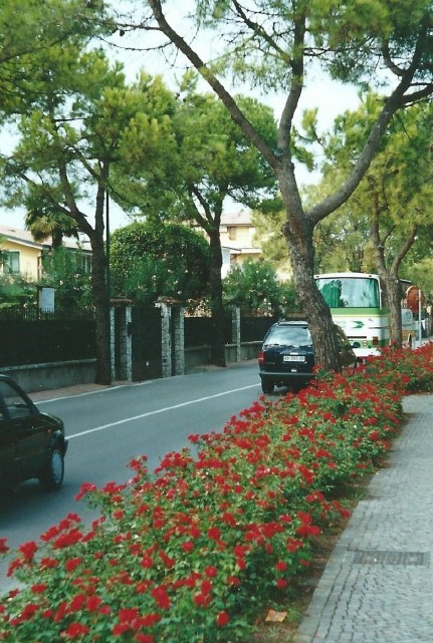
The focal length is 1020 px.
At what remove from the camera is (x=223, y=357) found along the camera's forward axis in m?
41.9

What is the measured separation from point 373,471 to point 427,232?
95.8 ft

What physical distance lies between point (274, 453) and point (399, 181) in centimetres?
2331

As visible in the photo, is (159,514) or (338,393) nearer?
(159,514)

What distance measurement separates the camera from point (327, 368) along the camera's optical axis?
17.9m

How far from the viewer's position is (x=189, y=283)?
45738mm

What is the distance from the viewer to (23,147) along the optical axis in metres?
26.2

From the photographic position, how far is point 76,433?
16.2 metres

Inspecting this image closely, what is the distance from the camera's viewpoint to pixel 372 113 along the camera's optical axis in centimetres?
2786

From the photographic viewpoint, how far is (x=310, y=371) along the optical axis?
23.3 metres

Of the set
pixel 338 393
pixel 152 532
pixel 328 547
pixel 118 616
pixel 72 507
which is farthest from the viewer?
pixel 338 393

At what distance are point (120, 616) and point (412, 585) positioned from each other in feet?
10.0

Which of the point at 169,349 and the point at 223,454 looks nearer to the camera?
the point at 223,454

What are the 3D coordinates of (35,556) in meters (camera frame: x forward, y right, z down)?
(7.23, -1.29, 1.67)

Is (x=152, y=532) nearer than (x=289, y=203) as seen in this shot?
Yes

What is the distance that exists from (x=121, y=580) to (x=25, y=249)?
6623cm

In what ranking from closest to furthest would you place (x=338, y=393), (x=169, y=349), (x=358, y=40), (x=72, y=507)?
(x=72, y=507)
(x=338, y=393)
(x=358, y=40)
(x=169, y=349)

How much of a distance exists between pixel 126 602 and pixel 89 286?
110ft

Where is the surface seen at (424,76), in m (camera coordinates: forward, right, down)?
(18.62, 3.81, -4.49)

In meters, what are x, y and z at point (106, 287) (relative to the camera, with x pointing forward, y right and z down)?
(30.42, -3.28, -1.02)

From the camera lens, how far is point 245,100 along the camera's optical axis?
44.2m

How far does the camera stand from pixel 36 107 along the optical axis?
24161mm

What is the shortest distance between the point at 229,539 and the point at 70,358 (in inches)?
966
